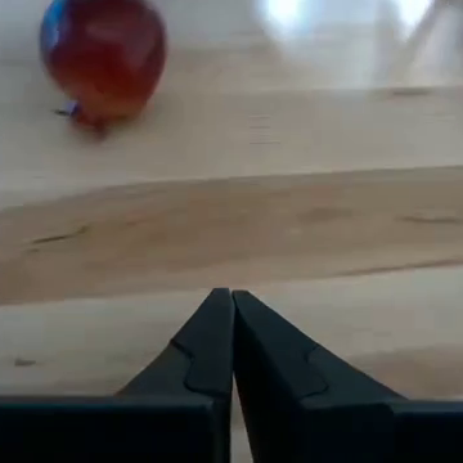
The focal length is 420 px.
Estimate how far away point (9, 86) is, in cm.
17.6
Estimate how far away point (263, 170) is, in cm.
16.9
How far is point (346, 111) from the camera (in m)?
0.186
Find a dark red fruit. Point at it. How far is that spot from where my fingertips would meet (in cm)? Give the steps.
Where the fingertips would meet: pixel (229, 307), depth ~ 11.0 cm
Dark red fruit: pixel (103, 54), depth ~ 14.1 cm
Ahead = object depth - fingertip depth = 14.1 - 11.0 = 3.1 cm
Right of the fingertips ~ -4.0 cm
Down from the fingertips ~ -8.1 cm
Straight-line distance = sqrt(ahead**2 + right**2 + down**2) = sqrt(3.1**2 + (-4.0)**2 + (-8.1)**2) = 9.6 cm
